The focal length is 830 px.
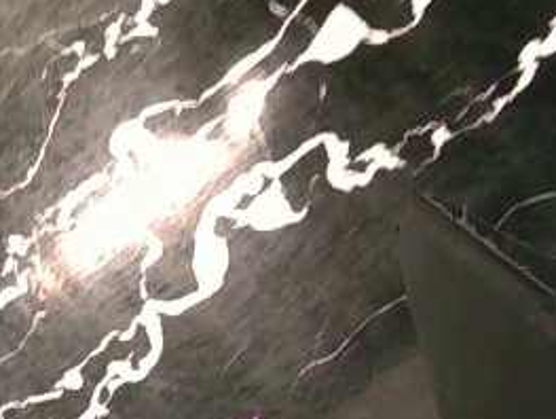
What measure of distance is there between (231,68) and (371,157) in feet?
0.176

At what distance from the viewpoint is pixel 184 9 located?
26.5 cm

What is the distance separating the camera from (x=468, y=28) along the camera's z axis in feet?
0.856

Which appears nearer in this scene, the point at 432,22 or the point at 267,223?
the point at 432,22

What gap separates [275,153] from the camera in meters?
0.276

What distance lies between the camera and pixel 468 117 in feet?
0.881

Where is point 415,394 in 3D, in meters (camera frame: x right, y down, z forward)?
(0.045, 0.061, 0.296)

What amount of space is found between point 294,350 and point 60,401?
0.090 m

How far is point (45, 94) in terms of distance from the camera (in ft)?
0.908

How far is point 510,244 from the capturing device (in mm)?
124

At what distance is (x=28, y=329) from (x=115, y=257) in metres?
0.045

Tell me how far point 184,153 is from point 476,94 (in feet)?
0.314

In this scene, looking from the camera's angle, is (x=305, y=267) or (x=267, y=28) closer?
(x=267, y=28)

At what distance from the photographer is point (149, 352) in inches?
11.82

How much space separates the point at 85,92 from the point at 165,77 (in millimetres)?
29

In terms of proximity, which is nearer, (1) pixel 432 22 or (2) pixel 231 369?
(1) pixel 432 22

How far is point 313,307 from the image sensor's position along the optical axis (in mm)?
290

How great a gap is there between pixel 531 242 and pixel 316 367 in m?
0.082

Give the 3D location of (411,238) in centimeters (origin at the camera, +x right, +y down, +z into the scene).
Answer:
(2.3, 0.5, 15.1)

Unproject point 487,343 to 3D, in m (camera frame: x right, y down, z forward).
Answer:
(0.027, 0.017, 0.117)

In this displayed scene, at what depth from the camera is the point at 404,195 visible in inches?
10.91
